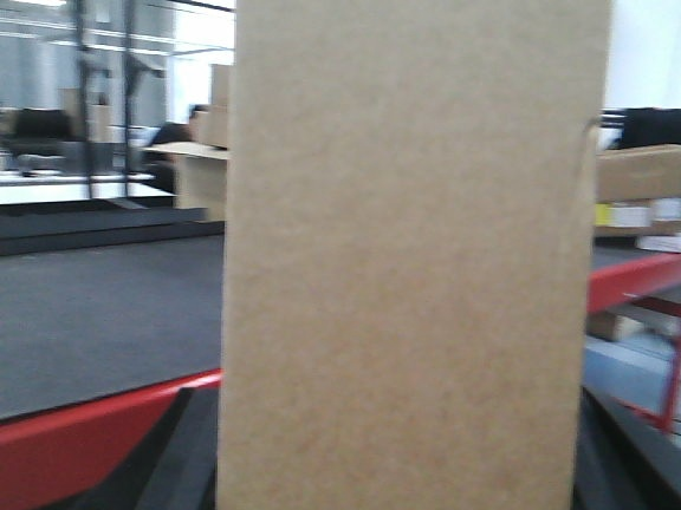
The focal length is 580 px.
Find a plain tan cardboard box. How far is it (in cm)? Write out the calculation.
Location: (408, 285)
Edges: (225, 275), (586, 290)
Size in pixels = sqrt((586 - 225)**2 + (290 - 275)**2) = 361 px
Actual size ~ 4.8 cm
Distance = focal length * actual size / size in pixels = 580 * 4.8 / 361 = 7.7 cm
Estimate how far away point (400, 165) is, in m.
0.071
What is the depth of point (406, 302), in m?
0.074
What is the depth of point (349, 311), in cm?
7.4
